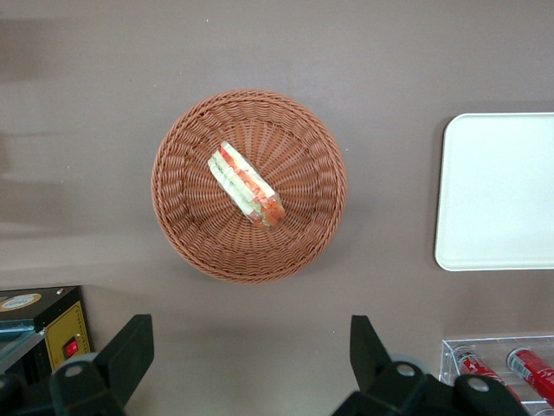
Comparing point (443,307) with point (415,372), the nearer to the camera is point (415,372).
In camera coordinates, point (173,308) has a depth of 601 mm.
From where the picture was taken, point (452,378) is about 615 mm away.
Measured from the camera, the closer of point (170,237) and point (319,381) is point (170,237).
